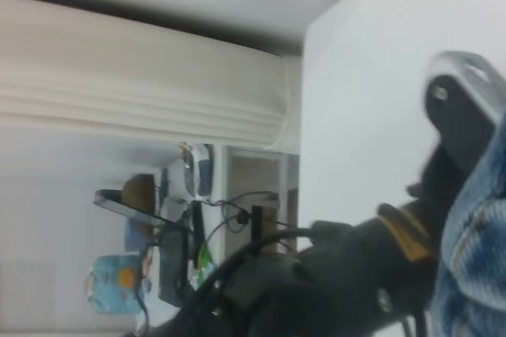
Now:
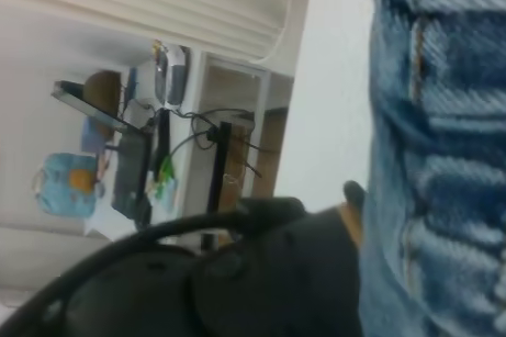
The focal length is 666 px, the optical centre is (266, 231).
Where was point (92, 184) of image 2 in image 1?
[139, 281]
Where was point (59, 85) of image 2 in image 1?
[100, 193]
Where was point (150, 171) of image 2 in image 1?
[190, 260]
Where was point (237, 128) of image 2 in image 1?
[267, 210]
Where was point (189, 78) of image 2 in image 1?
[214, 170]
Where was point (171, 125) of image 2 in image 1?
[204, 215]
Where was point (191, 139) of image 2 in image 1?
[223, 225]
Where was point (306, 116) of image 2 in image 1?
[312, 188]
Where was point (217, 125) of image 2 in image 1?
[247, 209]
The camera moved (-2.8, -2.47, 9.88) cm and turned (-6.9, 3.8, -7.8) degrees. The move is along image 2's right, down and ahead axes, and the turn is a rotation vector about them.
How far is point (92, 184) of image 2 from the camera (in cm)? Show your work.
In image 1: (139, 281)
Lens distortion: small
With the camera's turn undone = (139, 281) rotated by (6.9, -3.8, 7.8) degrees = (92, 180)
Parallax in y = 180 − 184 = -4 px, too small to triangulate
Estimated depth ≈ 264.6 cm
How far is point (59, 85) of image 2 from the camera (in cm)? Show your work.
In image 1: (100, 193)
Lens distortion: small
With the camera's turn undone = (100, 193) rotated by (6.9, -3.8, 7.8) degrees = (62, 84)
Parallax in x = 62 − 59 = 3 px, too small to triangulate
Estimated depth ≈ 247.2 cm
